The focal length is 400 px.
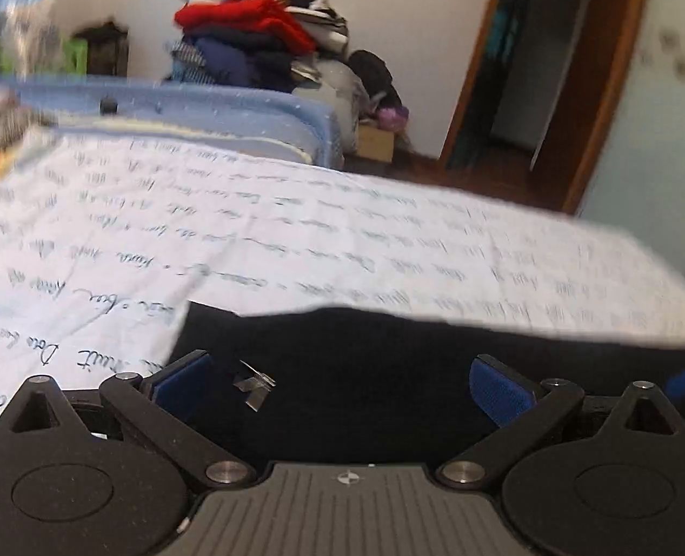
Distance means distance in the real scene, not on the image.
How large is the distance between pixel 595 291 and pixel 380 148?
5.990 ft

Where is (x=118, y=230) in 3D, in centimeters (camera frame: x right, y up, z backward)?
(-26.0, 5.2, -41.2)

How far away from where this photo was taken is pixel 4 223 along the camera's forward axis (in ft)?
1.200

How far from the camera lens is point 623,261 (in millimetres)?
669

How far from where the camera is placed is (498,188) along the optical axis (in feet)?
8.204

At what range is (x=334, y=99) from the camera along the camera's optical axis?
190.5 centimetres

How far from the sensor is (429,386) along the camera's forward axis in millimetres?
330

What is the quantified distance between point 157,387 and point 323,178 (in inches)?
23.35

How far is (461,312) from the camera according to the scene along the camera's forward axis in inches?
17.02

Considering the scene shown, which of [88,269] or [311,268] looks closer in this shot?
[88,269]

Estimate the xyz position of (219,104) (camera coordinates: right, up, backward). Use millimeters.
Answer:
(-353, 493, -1035)

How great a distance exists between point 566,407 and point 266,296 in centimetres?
33.2

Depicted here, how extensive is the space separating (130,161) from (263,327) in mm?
424

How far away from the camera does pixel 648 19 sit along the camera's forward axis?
101.2 cm

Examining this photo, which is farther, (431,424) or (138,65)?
(138,65)

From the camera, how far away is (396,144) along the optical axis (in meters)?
2.430

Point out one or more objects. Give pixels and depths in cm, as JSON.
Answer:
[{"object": "blue blanket", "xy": [189, 109], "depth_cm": 101.5}, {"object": "white sheet", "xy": [297, 233], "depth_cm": 49.3}]

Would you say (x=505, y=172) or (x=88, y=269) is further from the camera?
(x=505, y=172)
